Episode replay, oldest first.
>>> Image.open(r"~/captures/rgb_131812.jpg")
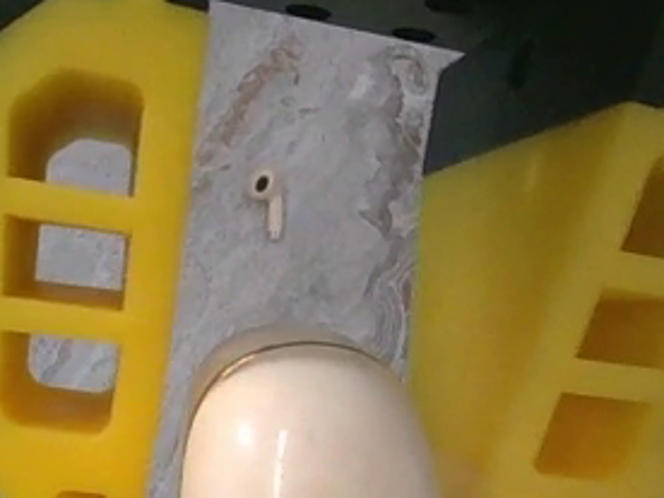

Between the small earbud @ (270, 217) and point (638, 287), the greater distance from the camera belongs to the small earbud @ (270, 217).
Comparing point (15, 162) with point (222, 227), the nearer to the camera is point (15, 162).
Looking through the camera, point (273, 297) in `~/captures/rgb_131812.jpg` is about 39.6 cm away.
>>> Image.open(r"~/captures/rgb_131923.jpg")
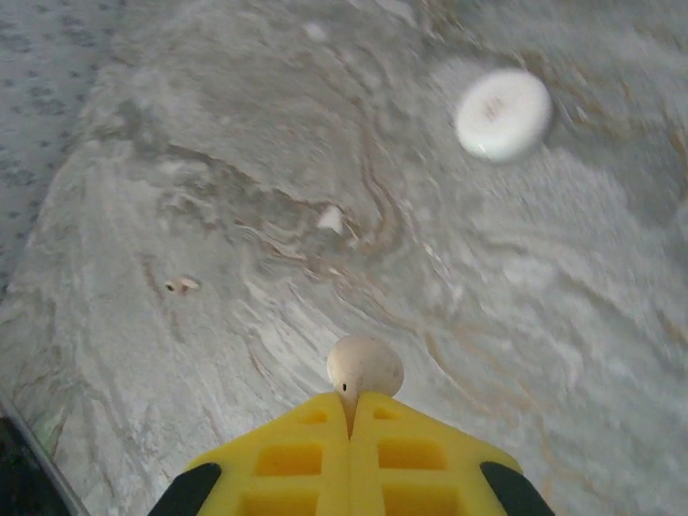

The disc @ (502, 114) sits 21.7 cm from the camera.
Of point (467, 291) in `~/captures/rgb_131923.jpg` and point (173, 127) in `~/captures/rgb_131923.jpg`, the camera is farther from point (173, 127) in `~/captures/rgb_131923.jpg`.
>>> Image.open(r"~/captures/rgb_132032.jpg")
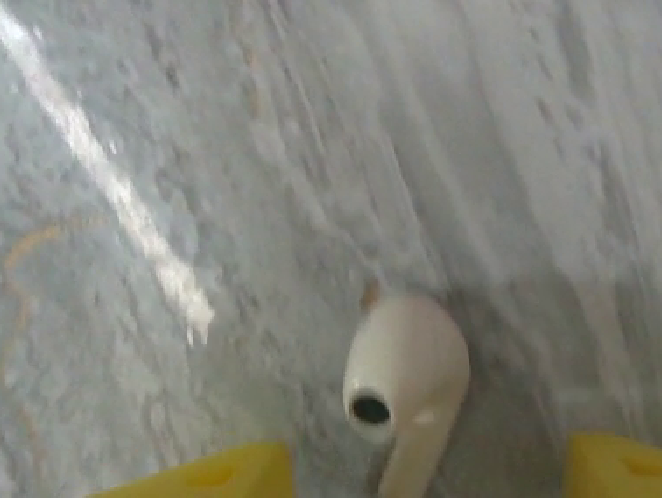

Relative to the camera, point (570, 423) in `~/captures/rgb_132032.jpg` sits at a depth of 9.4 cm.
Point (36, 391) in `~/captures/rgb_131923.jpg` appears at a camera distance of 46.2 cm.
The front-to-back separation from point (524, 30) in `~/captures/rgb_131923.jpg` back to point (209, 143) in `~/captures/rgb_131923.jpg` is 15.3 cm.
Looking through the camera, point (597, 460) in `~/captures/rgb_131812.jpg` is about 9.5 cm away.
